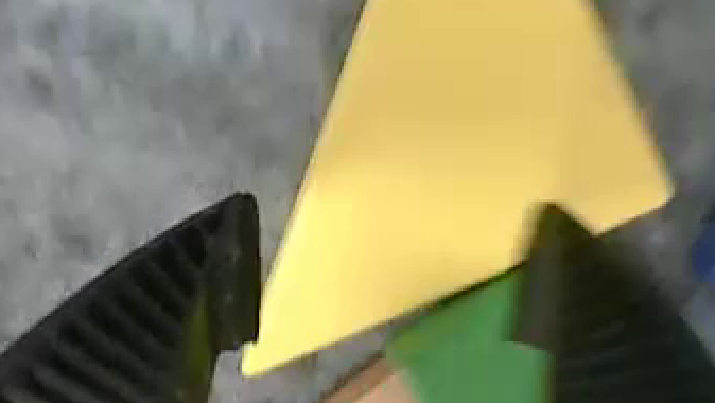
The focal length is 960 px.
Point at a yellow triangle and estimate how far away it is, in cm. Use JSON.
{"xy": [467, 81], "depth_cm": 13.3}
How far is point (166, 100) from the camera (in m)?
0.140
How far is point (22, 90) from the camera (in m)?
0.140
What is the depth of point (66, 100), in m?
0.140
